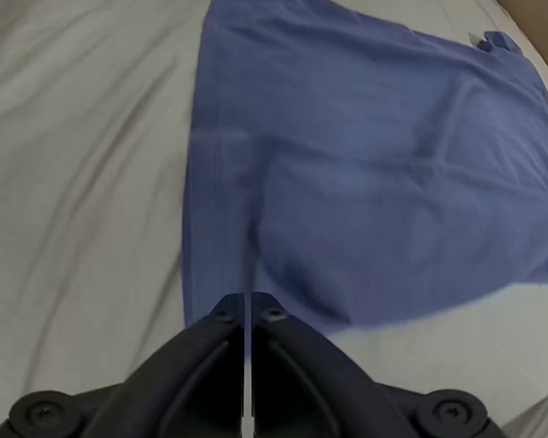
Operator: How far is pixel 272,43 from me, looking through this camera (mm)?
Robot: 243 millimetres, roughly.
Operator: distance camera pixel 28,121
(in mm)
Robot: 164 millimetres or so.
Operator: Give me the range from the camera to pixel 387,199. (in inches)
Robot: Its depth is about 8.5 inches.
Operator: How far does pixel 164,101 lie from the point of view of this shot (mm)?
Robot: Maybe 197 millimetres.
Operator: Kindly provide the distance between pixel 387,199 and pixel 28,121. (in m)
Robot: Just about 0.288 metres.
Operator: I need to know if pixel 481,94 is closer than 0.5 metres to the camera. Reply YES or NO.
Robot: YES
